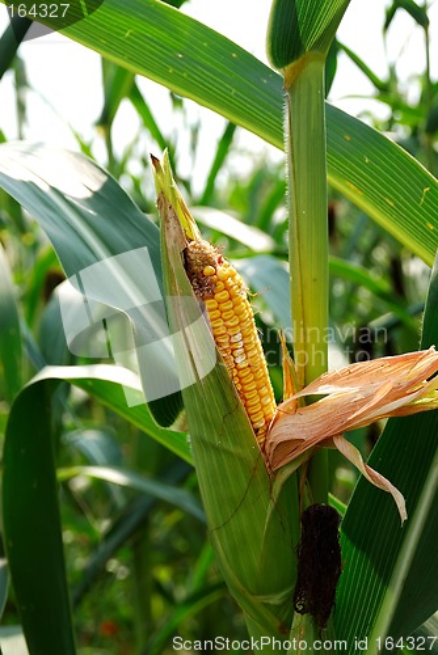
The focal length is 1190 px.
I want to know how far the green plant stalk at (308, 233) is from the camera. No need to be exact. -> 672 millimetres.
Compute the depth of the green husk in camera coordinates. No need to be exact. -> 677 millimetres.
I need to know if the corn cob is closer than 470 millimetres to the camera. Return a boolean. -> False
